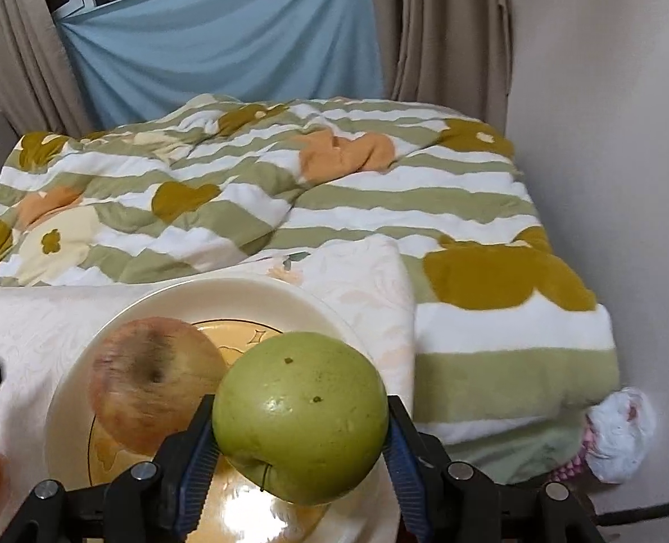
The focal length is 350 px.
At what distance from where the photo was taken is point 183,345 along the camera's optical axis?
0.144 metres

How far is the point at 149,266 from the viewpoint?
0.476 meters

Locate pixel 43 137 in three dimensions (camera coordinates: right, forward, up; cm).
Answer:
(-99.7, 82.8, 53.0)

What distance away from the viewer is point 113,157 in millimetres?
779

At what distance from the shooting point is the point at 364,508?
0.117 m

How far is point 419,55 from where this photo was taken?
3.270 ft

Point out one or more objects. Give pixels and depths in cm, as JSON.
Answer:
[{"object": "plate", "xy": [243, 293], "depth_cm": 21.4}, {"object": "green apple", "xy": [302, 417], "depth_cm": 8.2}]

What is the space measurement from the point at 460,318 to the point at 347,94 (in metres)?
1.219

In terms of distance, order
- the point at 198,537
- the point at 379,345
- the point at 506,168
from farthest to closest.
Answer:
the point at 506,168
the point at 379,345
the point at 198,537

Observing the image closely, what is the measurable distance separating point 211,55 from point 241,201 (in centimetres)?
102.1

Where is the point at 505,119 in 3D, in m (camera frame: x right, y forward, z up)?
(0.597, 1.011, 0.541)

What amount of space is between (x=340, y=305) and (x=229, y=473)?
12.7 centimetres

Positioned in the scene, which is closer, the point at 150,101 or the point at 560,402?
the point at 560,402

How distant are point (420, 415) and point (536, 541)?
11.94 inches

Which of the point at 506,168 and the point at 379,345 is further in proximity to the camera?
the point at 506,168

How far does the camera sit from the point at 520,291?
13.62 inches

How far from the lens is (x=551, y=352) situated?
1.004ft

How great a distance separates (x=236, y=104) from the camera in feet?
3.530
